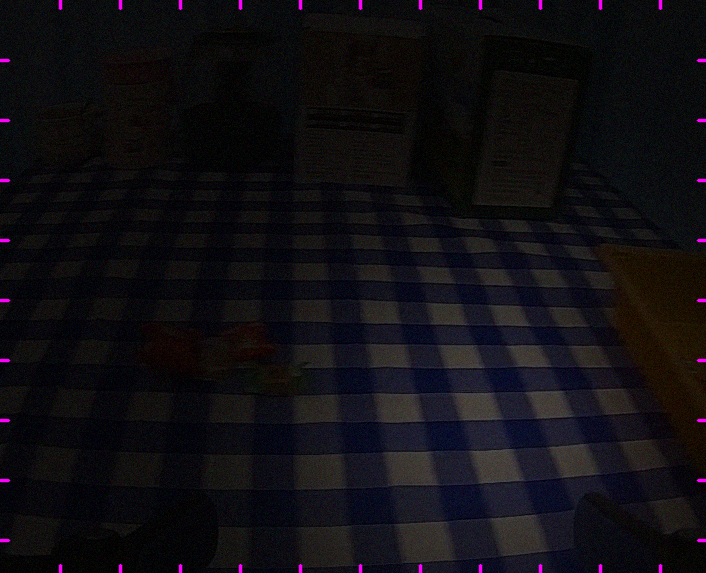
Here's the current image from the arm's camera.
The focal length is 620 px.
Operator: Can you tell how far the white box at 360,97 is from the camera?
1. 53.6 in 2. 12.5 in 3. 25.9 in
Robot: 3. 25.9 in
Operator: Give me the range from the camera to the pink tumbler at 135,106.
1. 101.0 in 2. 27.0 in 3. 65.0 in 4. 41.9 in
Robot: 2. 27.0 in
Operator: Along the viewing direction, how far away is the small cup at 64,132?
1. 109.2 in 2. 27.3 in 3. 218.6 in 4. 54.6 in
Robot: 2. 27.3 in
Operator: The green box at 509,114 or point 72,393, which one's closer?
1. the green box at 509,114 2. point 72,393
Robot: 2. point 72,393
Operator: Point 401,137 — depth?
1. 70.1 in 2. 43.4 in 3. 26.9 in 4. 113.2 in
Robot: 3. 26.9 in
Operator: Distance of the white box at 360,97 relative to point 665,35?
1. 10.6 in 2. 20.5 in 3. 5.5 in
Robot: 2. 20.5 in
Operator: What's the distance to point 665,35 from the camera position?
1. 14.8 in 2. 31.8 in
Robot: 2. 31.8 in
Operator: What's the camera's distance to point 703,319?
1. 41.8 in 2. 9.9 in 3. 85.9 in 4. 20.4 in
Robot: 4. 20.4 in
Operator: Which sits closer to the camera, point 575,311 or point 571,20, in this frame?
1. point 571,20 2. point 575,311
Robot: 2. point 575,311
